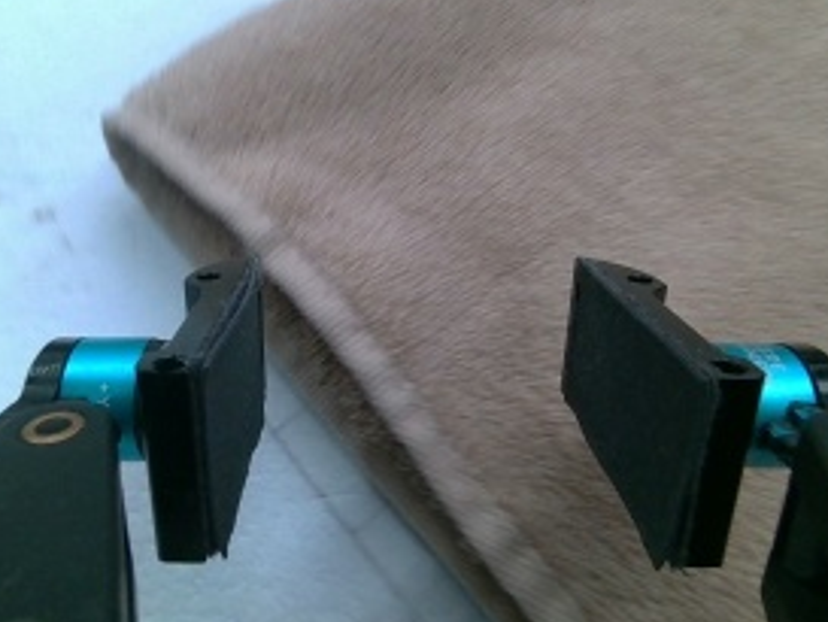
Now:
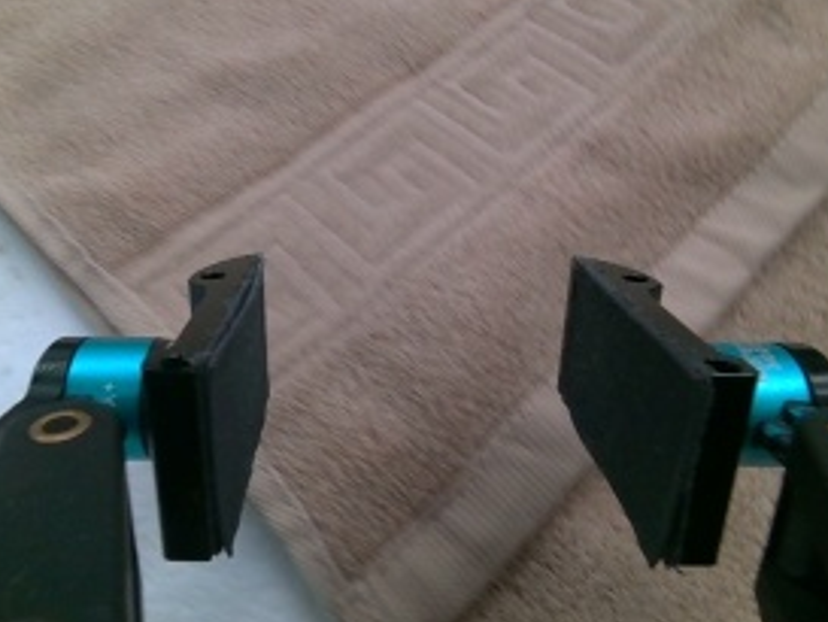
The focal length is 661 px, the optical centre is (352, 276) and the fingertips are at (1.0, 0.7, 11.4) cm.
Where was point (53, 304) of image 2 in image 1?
[103, 275]
